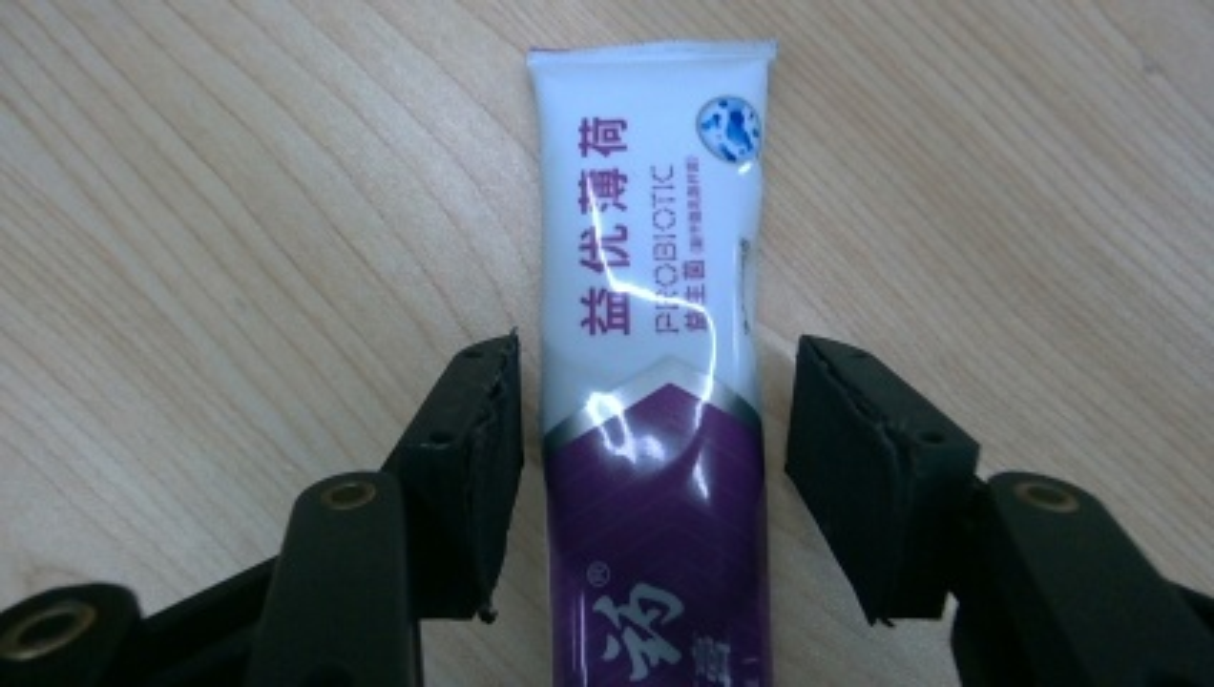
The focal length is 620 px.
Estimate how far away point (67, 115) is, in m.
0.122
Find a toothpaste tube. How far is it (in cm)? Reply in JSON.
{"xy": [651, 107], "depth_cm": 10.4}
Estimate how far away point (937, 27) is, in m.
0.122
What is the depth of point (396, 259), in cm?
11.8
